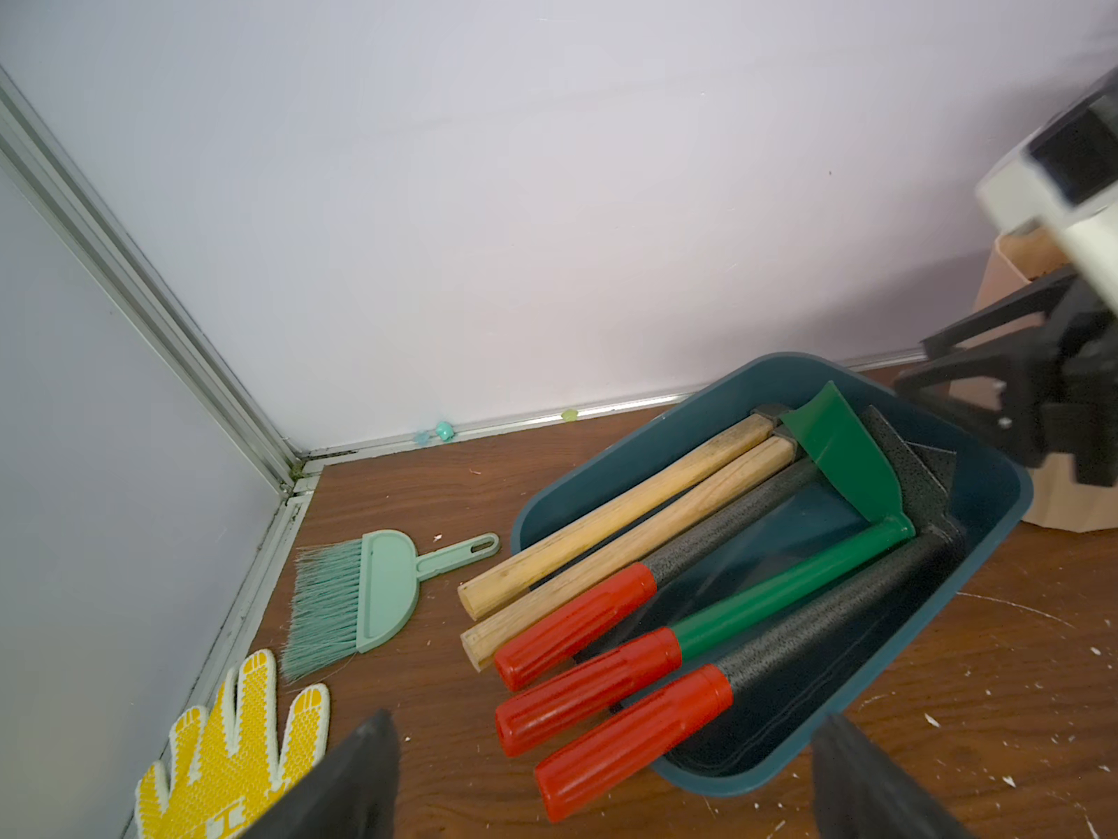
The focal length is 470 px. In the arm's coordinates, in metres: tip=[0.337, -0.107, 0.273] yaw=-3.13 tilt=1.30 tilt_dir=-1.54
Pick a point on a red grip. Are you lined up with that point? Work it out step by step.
Red grip: pixel (675, 712)
Going straight down, the gripper lands: below the image
Offset right in the image ≈ 0.026 m
Offset up in the image ≈ 0.059 m
Image right, in the arm's axes = (cos(yaw), sin(yaw)) = (cos(-3.13), sin(-3.13)) = (-1.000, -0.012)
Image up, in the arm's axes = (-sin(yaw), cos(yaw)) = (0.012, -1.000)
Move = offset right × image right + offset up × image up = 0.026 × (-1.000, -0.012) + 0.059 × (0.012, -1.000) = (-0.025, -0.059) m
Target = tip + move = (0.337, -0.107) + (-0.025, -0.059) = (0.312, -0.166) m
Distance to move = √((-0.025)² + (-0.059)²) = 0.064 m
Lined up (within 0.02 m)? 0.064 ≥ 0.02, so no
